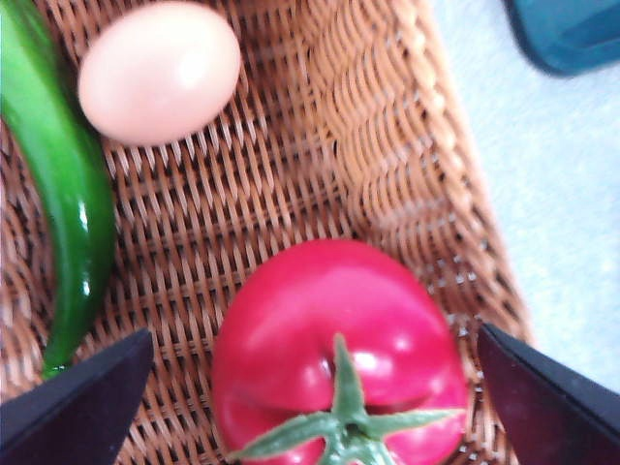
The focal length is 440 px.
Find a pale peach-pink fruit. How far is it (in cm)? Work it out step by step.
Position in the image: (160, 74)
Edges: (83, 111), (235, 35)
Size in pixels = √((235 − 83)² + (111 − 35)²) = 170 px
Real size ≈ 6.2 cm
Depth = focal length × real size / size in pixels = 440 × 6.2 / 170 = 16.0 cm
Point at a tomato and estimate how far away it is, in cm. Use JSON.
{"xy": [334, 354], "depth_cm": 11.7}
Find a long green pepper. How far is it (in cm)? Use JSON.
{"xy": [67, 194], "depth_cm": 15.8}
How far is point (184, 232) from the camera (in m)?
0.187
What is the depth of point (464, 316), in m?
0.148
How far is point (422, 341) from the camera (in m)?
0.123
